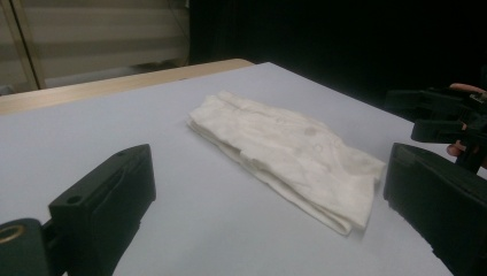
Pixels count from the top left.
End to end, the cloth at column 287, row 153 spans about 25.9 cm.
